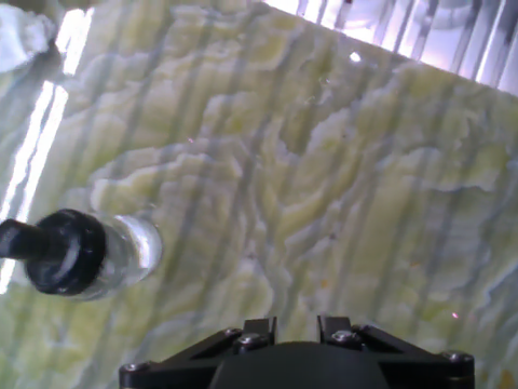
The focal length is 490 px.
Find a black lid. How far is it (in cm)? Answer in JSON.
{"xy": [59, 246], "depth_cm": 35.0}
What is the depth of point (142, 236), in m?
0.436
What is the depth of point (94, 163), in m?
0.472
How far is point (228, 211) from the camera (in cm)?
47.3
